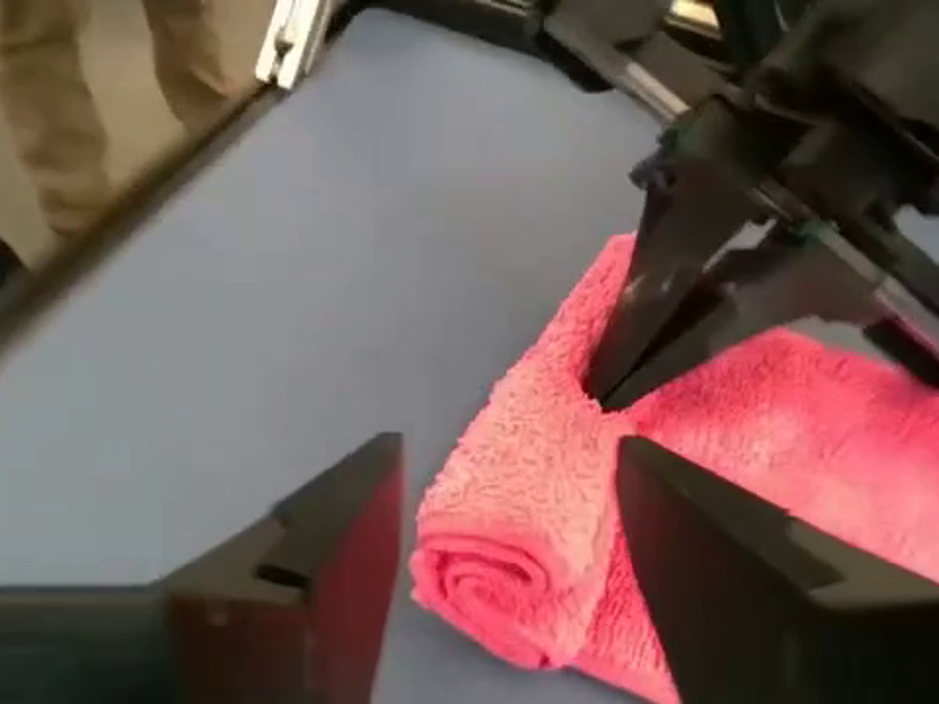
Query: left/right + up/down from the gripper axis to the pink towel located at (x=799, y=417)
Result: right by 10.7 cm / down by 3.8 cm
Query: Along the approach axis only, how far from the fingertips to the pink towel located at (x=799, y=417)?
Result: about 9.5 cm
